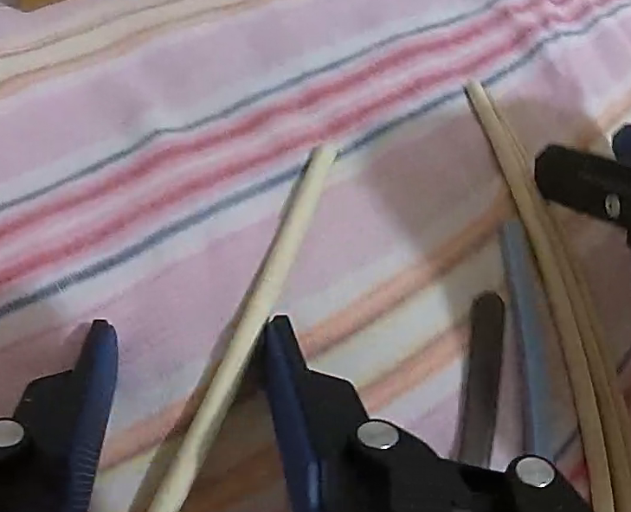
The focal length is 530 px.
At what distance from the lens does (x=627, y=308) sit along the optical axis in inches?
6.12

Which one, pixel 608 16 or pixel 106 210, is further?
pixel 608 16

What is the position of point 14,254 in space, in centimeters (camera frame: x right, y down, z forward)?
(-7.7, 0.1, 12.3)

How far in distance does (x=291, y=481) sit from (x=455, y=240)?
0.301 feet

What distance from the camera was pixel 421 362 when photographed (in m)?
0.134

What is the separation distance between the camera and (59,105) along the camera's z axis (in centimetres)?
14.8

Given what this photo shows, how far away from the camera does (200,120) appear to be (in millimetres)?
156

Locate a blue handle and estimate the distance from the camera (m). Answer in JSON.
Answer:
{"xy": [525, 311], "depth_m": 0.147}

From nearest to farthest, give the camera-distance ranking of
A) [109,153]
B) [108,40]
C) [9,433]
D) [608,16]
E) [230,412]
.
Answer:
[9,433]
[230,412]
[109,153]
[108,40]
[608,16]

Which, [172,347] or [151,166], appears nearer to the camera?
[172,347]

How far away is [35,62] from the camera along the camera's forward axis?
156mm

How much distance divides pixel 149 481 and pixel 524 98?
0.597ft

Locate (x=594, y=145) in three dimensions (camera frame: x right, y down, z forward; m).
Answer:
(0.114, -0.039, 0.190)

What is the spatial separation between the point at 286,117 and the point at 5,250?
93 mm

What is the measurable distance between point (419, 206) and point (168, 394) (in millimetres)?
88

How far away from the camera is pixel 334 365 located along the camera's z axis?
129mm

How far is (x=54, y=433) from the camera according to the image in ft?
0.252

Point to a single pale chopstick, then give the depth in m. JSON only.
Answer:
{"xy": [257, 311], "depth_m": 0.130}

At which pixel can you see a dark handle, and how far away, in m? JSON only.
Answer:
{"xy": [482, 370], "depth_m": 0.135}

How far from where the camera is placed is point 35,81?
151mm
